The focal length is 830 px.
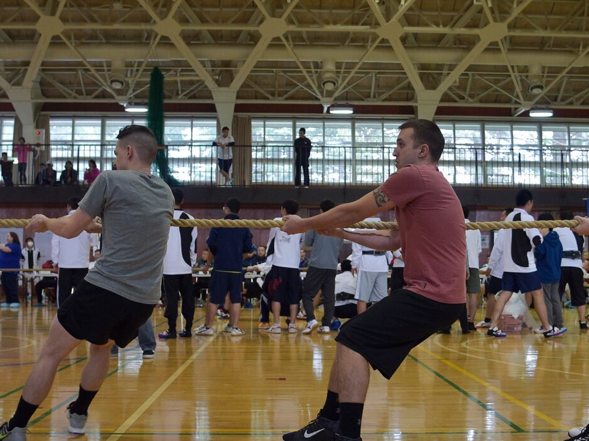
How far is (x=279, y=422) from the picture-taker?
215 inches

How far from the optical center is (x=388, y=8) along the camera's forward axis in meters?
27.9

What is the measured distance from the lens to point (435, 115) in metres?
30.3

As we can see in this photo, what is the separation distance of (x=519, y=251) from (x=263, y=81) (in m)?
21.9

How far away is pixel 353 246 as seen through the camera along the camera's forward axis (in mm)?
13960

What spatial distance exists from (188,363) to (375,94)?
24253 millimetres

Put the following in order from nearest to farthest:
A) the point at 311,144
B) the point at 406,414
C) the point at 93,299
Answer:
the point at 93,299 < the point at 406,414 < the point at 311,144

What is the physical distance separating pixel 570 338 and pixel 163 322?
23.6ft

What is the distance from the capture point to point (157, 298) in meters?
4.75

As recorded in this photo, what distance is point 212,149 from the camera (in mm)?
31853

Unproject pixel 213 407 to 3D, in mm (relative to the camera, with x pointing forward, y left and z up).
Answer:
(6028, 577, -1361)

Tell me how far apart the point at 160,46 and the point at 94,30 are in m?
2.14

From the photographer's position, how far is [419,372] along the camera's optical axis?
8.07m

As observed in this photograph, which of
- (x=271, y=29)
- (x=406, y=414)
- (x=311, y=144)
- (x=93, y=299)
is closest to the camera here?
(x=93, y=299)

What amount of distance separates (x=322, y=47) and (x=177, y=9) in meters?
4.87

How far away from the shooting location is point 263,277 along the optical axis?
1553 centimetres

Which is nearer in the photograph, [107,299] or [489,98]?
[107,299]

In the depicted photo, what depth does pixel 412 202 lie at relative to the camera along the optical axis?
14.2 ft

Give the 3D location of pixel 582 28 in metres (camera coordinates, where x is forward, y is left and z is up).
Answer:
(27.88, -9.83, 6.54)

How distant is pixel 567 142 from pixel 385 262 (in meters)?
22.5

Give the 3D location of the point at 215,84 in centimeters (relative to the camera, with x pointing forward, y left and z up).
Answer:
(2877, 262, 461)

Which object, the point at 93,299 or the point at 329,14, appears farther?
the point at 329,14
